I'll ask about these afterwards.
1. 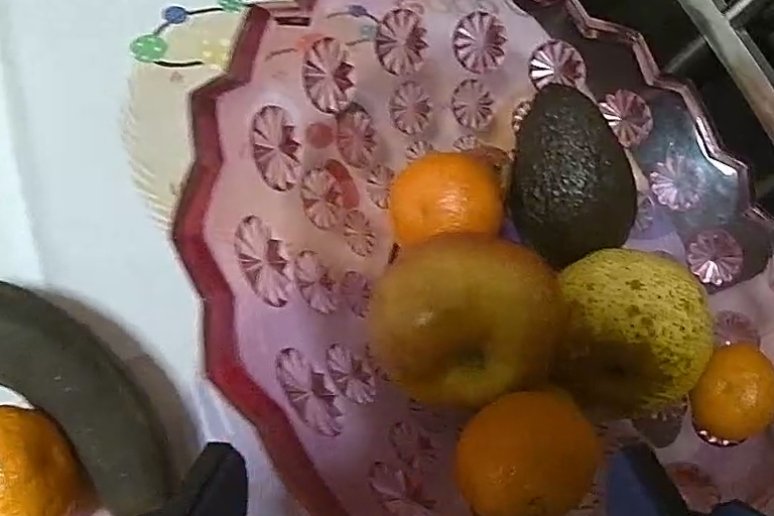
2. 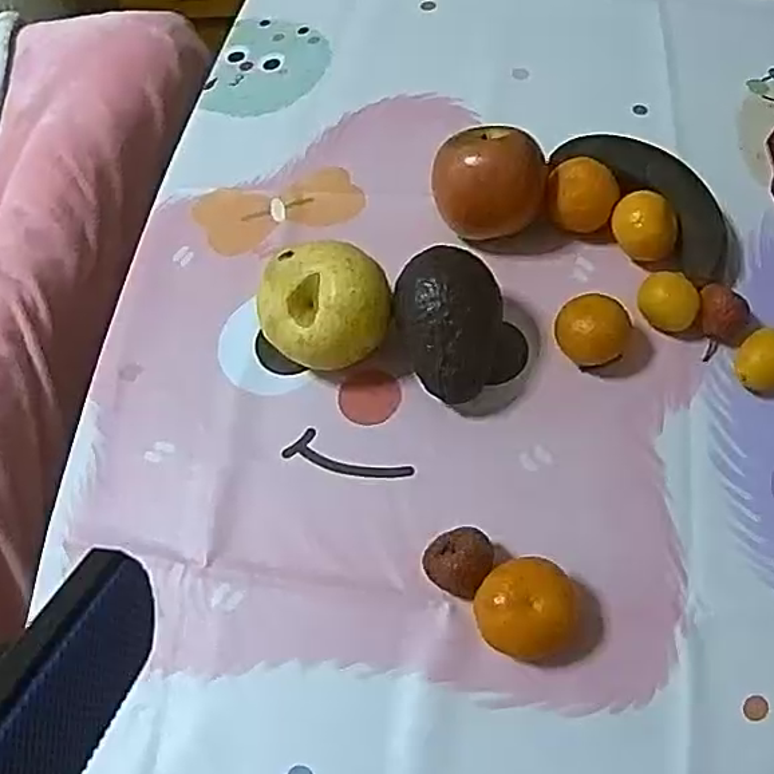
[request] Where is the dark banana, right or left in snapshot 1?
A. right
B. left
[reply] B
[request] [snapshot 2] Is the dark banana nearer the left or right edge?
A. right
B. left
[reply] A
